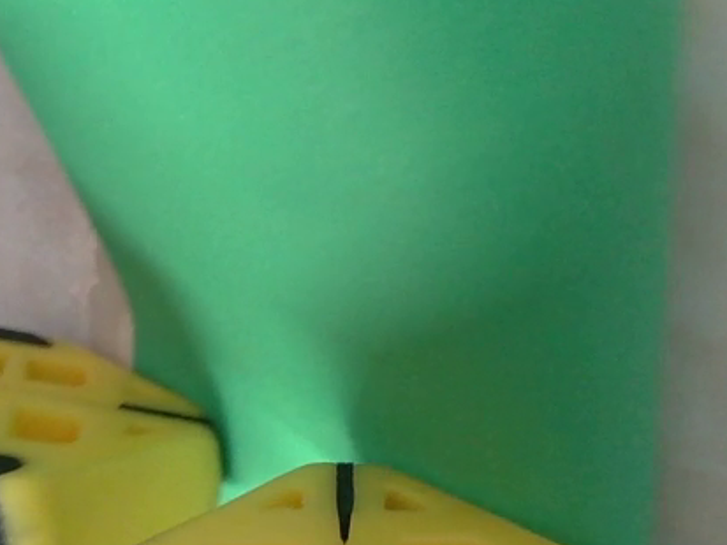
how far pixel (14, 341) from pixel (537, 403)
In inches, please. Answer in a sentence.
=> The segment joining pixel (14, 341) and pixel (537, 403) has a length of 3.8in.
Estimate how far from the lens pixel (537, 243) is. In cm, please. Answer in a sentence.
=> From the viewpoint of this photo, pixel (537, 243) is 7.9cm away.
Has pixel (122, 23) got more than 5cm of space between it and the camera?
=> Yes.
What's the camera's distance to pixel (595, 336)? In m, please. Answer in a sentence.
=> The camera is separated from pixel (595, 336) by 0.079m.
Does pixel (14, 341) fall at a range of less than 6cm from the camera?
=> No.
